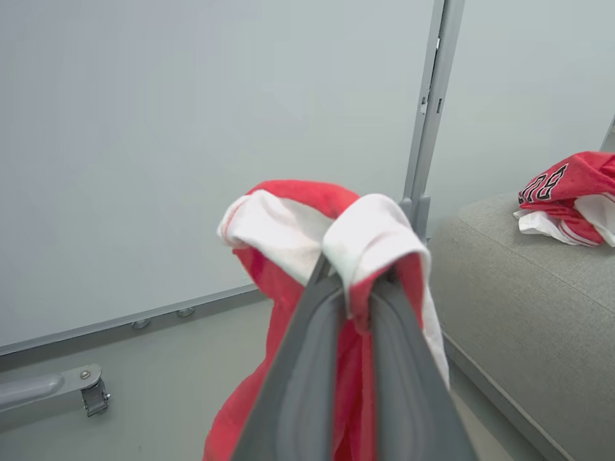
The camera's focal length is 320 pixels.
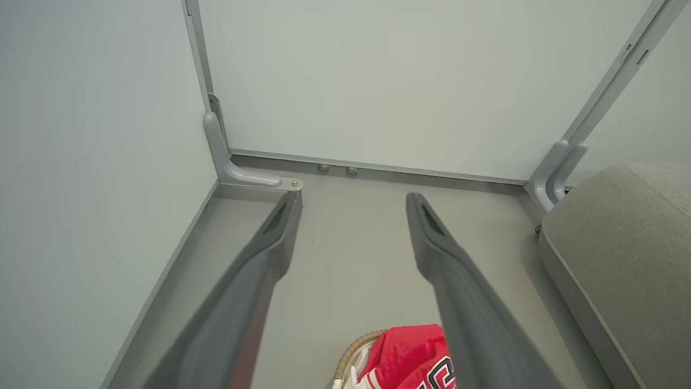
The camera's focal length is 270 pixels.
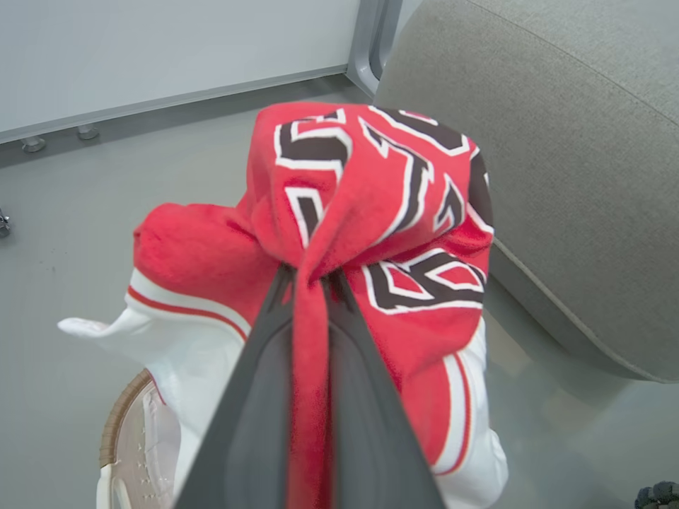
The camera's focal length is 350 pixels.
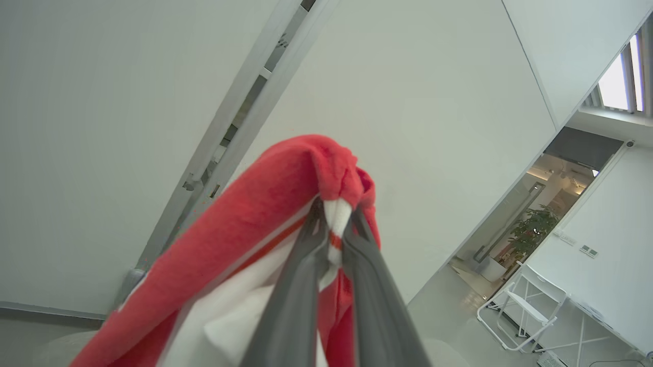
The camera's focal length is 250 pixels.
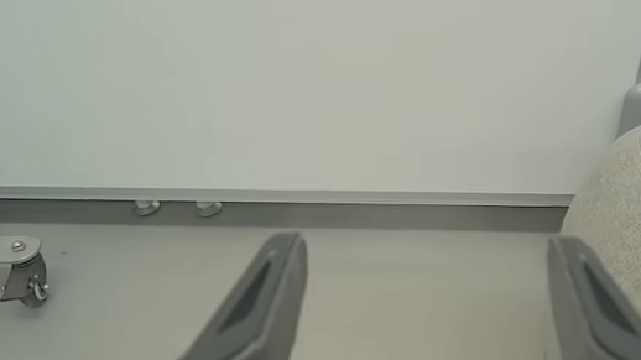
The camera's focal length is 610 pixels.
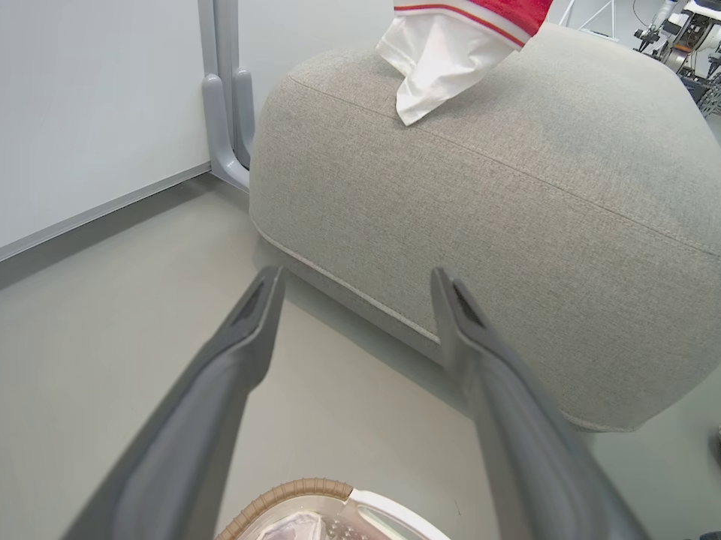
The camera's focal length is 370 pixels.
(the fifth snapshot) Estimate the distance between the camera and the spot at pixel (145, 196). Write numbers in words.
Eighty-seven centimetres
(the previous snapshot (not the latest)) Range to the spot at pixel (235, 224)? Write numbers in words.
Ninety centimetres
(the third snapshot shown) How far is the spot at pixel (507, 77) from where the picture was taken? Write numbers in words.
Forty-one centimetres
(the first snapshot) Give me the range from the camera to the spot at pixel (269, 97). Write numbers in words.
Fifty-seven centimetres
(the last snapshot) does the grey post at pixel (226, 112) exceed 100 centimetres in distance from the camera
No
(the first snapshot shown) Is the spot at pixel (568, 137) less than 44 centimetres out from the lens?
No
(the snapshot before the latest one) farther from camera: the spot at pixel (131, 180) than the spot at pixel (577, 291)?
Yes
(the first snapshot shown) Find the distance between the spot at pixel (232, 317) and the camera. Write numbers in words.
Seventy-eight centimetres
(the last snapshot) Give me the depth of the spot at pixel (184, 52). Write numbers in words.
Fifty-four centimetres
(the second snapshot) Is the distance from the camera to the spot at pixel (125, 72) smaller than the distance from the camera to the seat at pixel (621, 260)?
Yes
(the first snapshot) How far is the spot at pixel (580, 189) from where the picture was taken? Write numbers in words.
Thirty-nine centimetres
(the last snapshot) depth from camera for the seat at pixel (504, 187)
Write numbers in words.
Thirty-three centimetres
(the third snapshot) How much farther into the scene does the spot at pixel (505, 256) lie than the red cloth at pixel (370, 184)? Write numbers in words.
Thirty-nine centimetres
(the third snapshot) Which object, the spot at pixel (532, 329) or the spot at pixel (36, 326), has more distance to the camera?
The spot at pixel (532, 329)
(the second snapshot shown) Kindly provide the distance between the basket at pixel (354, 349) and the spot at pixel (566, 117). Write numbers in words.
Seventy-eight centimetres
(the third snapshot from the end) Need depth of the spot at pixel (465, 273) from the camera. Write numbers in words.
Three hundred ninety-eight centimetres
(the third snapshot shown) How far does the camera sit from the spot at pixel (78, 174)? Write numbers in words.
Fifty-five centimetres
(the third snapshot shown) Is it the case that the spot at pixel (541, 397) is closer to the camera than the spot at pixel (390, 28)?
Yes
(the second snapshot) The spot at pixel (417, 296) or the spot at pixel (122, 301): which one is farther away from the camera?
The spot at pixel (417, 296)
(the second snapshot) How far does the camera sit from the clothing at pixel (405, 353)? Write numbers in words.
Thirty-two centimetres
